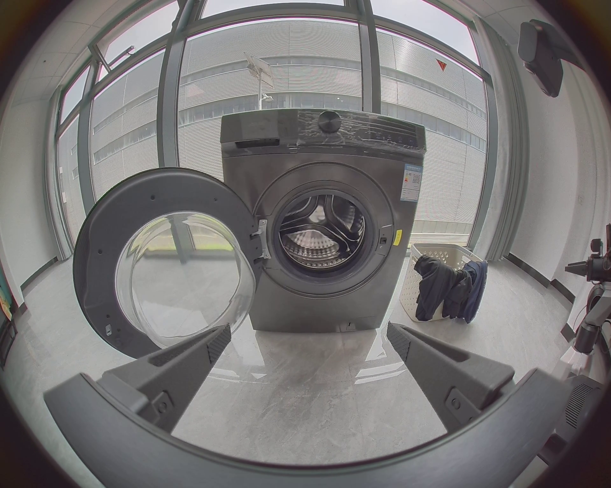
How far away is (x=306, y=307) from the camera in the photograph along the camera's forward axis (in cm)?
61.9

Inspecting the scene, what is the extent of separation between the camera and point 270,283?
0.570 metres

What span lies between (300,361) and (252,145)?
0.764 meters

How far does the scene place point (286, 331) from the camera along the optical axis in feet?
2.267

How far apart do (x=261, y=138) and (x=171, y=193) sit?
0.255 meters

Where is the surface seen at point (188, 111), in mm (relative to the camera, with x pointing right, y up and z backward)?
(-884, 1009, -877)

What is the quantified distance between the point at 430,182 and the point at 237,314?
1.666m

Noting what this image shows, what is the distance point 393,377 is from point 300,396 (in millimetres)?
358

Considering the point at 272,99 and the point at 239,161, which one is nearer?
the point at 239,161

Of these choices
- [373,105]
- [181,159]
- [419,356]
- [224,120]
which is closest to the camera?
[419,356]

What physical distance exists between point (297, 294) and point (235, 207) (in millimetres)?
374

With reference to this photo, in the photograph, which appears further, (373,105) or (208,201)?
(373,105)

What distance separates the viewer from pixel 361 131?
36.5 centimetres

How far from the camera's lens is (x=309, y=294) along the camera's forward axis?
1.945ft

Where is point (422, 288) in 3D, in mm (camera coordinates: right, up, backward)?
(492, -188, -593)

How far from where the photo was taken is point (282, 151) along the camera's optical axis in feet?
1.287

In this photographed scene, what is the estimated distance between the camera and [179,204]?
261mm

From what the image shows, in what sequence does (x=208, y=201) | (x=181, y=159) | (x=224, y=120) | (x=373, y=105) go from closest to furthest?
(x=208, y=201) → (x=224, y=120) → (x=373, y=105) → (x=181, y=159)

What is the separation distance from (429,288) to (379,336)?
314mm

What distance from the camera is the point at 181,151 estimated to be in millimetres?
1007

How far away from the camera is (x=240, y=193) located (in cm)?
44.1

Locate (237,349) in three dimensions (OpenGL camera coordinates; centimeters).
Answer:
(-29.2, -45.4, -60.9)

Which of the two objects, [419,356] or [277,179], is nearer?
[419,356]
